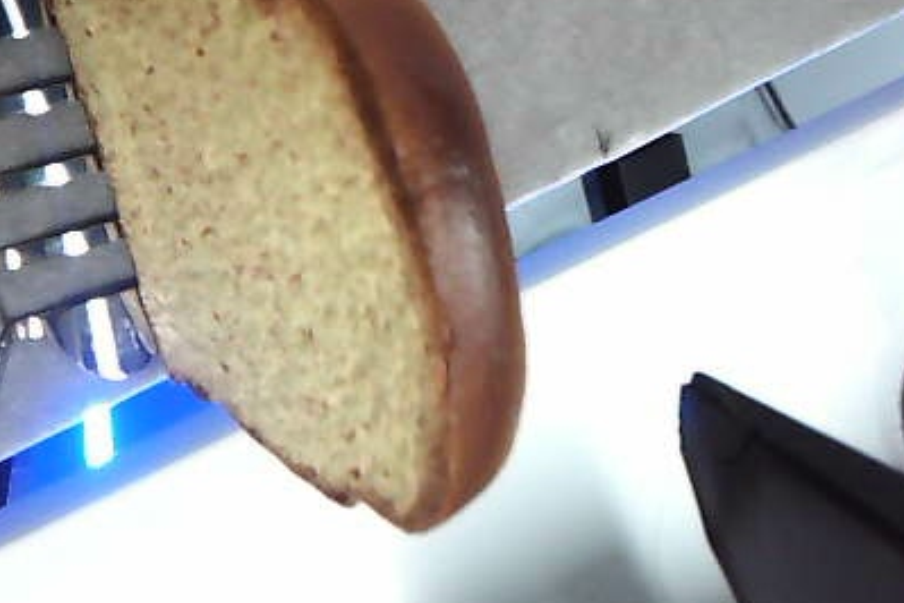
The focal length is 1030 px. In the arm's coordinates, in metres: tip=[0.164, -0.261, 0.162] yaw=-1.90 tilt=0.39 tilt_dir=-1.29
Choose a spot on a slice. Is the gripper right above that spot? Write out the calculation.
Slice: pixel (277, 214)
Spot straight below the gripper: (198, 273)
Gap right in the picture ≈ 0.006 m
Gap up in the picture ≈ 0.019 m
Picture right, in the arm's axes = (cos(yaw), sin(yaw)) = (cos(-1.90), sin(-1.90)) = (-0.323, -0.946)
Picture up, in the arm's axes = (-sin(yaw), cos(yaw)) = (0.946, -0.323)
Move = gap right × picture right + gap up × picture up = 0.006 × (-0.323, -0.946) + 0.019 × (0.946, -0.323) = (0.016, -0.012) m
Target = tip + move = (0.164, -0.261) + (0.016, -0.012) = (0.180, -0.273) m
Length of the move = √(0.016² + (-0.012)²) = 0.02000 m
Lined up (within 0.02 m)? 0.02000 ≥ 0.02, so no
